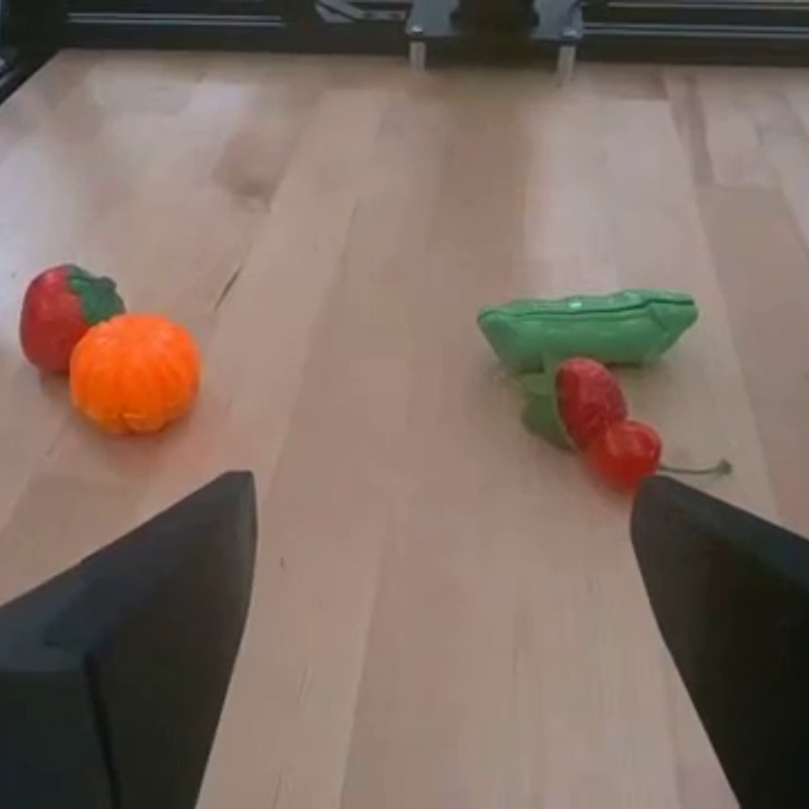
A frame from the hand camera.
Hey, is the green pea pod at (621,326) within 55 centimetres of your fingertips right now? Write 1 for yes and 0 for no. 1
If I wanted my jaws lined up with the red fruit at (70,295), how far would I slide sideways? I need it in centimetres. That's 13.8 centimetres to the left.
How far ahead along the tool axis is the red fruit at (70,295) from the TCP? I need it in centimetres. 21.2 centimetres in the pointing direction.
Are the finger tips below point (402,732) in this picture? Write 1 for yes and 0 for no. 0.
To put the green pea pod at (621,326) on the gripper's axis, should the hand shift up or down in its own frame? It's down.
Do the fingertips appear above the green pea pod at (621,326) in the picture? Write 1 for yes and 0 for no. 0.
